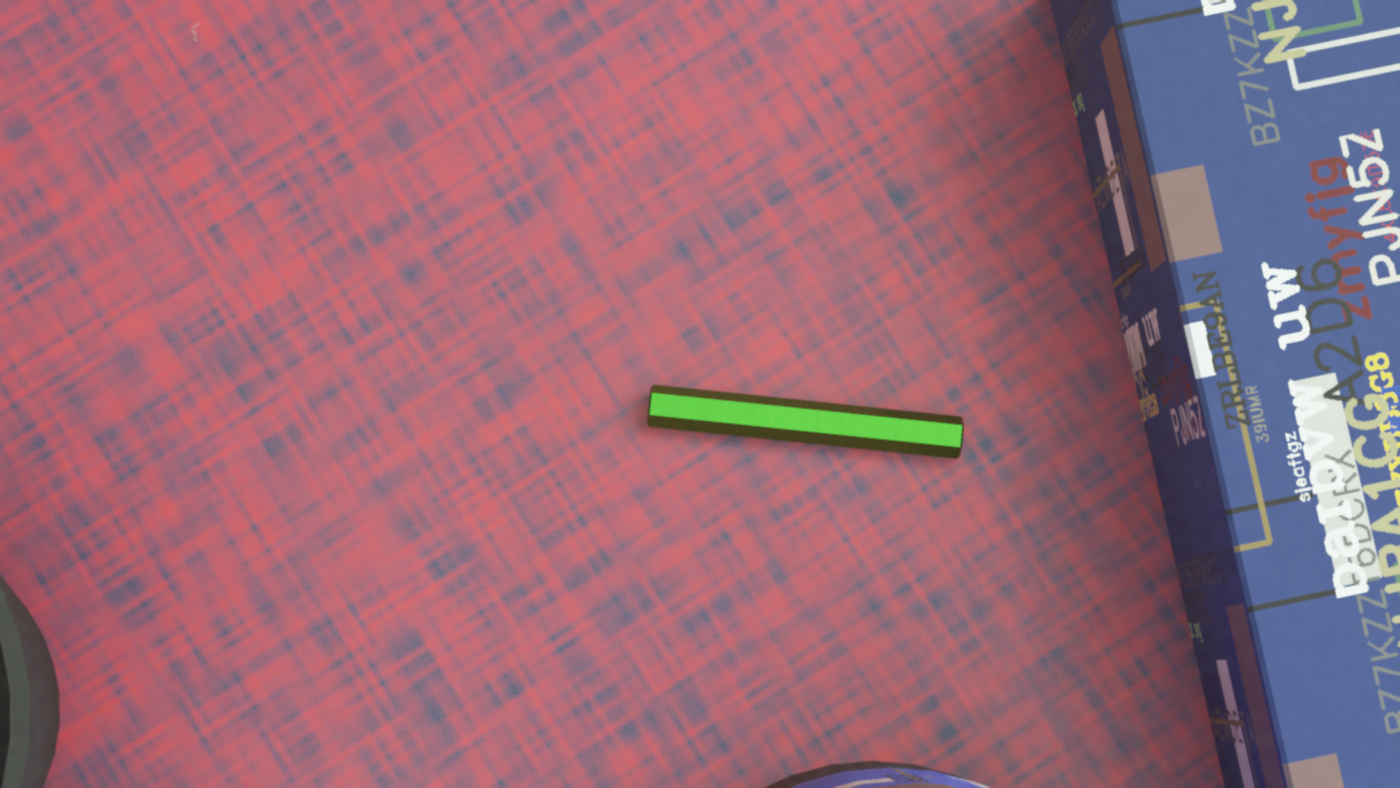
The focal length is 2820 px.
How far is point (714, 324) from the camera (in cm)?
51.9
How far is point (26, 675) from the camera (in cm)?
43.0
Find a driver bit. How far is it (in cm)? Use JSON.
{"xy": [805, 421], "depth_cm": 51.0}
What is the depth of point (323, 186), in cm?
52.1
